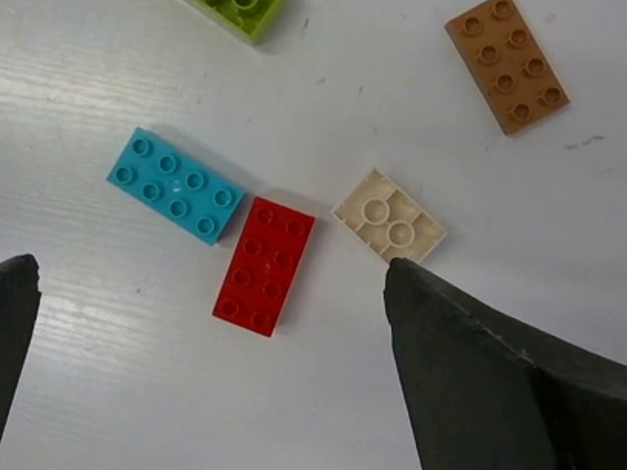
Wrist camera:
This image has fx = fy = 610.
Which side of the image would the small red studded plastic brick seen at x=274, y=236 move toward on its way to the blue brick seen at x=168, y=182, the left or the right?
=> left
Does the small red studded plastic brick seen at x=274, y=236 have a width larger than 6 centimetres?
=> no
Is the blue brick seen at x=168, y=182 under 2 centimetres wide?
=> no
